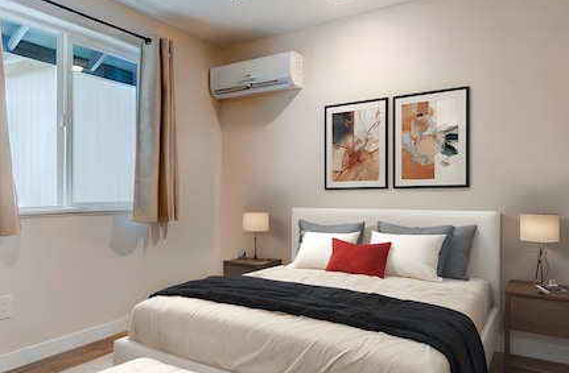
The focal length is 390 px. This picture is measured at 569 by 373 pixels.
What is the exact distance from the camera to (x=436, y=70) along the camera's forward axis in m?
3.18

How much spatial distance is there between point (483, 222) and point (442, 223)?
312 mm

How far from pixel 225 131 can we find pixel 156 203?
4.25 ft

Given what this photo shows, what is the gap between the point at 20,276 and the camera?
3035mm

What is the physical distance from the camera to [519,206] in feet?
9.10

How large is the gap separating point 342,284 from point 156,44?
2709 millimetres

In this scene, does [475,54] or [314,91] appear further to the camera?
[314,91]

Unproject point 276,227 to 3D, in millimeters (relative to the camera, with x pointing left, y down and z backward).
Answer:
(63, 428, -4164)

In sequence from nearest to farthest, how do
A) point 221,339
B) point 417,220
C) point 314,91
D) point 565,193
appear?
point 221,339 → point 565,193 → point 417,220 → point 314,91

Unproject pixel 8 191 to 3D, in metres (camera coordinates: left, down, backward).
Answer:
(1.75, 0.03, -2.79)

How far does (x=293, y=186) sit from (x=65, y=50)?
2.21m

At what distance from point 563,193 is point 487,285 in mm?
864

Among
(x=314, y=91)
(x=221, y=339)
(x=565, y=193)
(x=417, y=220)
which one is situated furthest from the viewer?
(x=314, y=91)

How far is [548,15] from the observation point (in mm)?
2679

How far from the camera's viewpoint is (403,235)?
2.90 m

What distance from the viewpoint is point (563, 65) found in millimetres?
2616

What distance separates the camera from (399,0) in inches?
131

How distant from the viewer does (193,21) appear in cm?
399

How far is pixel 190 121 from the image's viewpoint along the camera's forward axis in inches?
167

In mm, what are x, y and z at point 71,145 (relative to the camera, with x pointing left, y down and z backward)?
(1665, -326, -3399)

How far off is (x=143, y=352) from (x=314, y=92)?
8.74 ft

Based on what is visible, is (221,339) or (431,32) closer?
(221,339)
